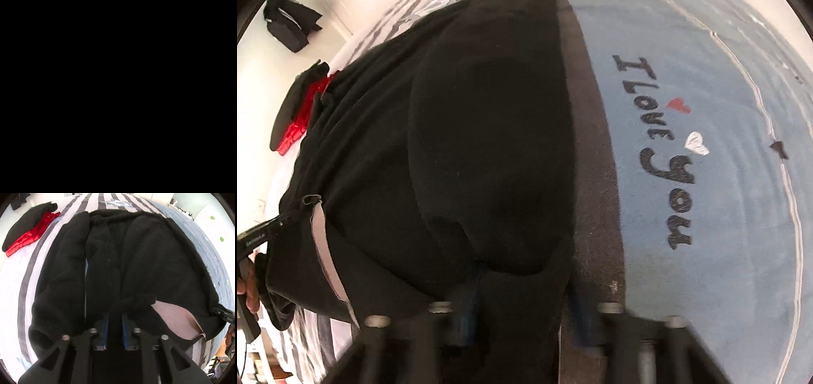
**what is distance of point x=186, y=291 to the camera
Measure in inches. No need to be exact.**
6

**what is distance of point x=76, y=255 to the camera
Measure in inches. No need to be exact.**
6

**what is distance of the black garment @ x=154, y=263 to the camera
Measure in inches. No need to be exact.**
7

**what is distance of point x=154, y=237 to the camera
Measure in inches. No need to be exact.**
8

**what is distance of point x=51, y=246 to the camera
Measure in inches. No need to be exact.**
6

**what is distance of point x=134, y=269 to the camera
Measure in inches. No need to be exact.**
6

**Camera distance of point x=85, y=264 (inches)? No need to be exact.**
6

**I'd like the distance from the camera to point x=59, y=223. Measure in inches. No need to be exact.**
8

